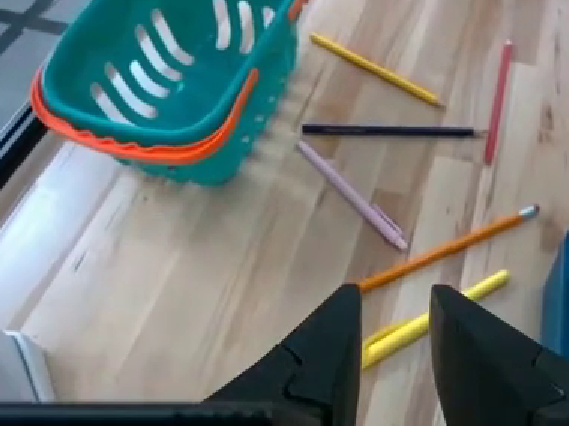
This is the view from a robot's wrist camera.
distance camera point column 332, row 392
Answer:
about 0.065m
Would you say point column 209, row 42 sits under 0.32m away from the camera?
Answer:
no
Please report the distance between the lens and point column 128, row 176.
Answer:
about 0.454m
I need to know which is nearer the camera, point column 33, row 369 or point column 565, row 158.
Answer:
point column 33, row 369
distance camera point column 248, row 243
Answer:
about 0.400m
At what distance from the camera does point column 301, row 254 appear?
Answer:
about 0.388m
